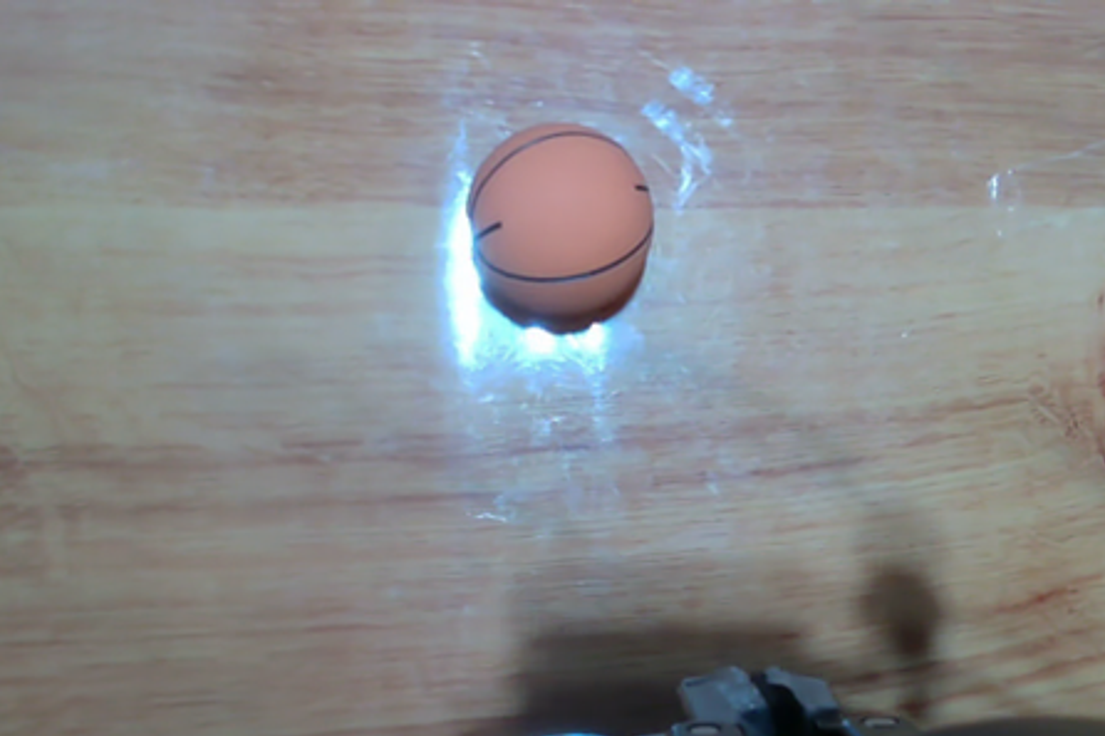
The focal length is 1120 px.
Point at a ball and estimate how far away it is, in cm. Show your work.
Location: (561, 199)
Opposite edges: (559, 125), (559, 328)
Span in the image = 328 - 125 = 203 px
Actual span ~ 6.3 cm
Distance from the camera = focal length * actual span / span in the image = 1120 * 6.3 / 203 = 34.8 cm
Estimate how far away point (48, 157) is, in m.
0.387
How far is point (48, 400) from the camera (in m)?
0.389
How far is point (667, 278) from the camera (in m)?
0.391
